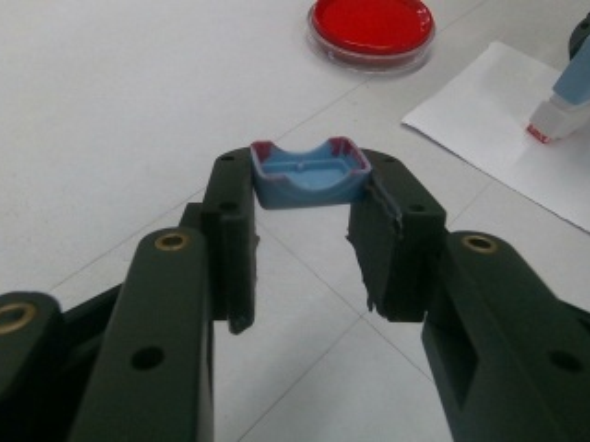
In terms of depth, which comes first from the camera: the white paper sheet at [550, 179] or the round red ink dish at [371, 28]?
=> the white paper sheet
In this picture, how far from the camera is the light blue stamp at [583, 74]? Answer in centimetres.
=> 18.4 cm
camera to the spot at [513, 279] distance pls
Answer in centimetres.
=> 6.9 cm
